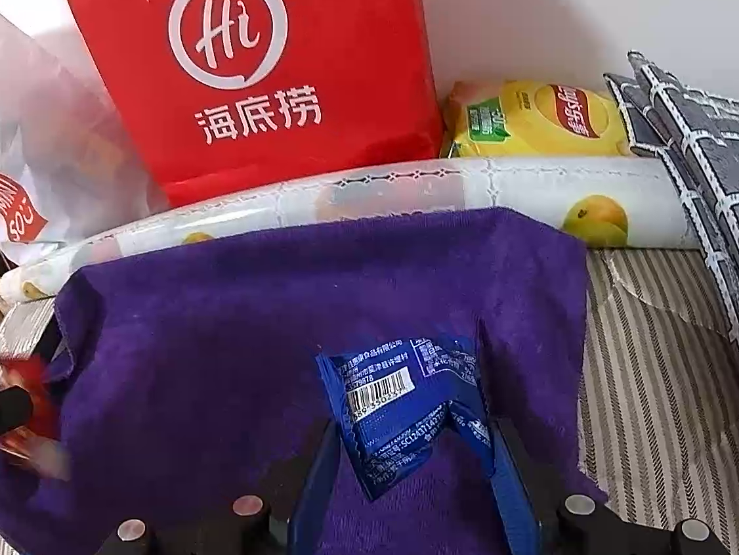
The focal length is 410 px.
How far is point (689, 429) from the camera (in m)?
0.155
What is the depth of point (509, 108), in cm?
25.8
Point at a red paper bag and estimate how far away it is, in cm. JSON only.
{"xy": [248, 10], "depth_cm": 16.2}
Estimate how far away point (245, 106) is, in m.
0.217
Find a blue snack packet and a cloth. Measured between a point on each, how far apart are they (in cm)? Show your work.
Blue snack packet: pixel (394, 395), depth ≈ 11.5 cm
Cloth: pixel (186, 377), depth ≈ 20.4 cm
Gap in the image plane ≈ 12.4 cm
Depth gap = 20.4 - 11.5 = 8.9 cm
Total distance = sqrt(gap in the image plane^2 + depth gap^2) = sqrt(12.4^2 + 8.9^2) = 15.3 cm
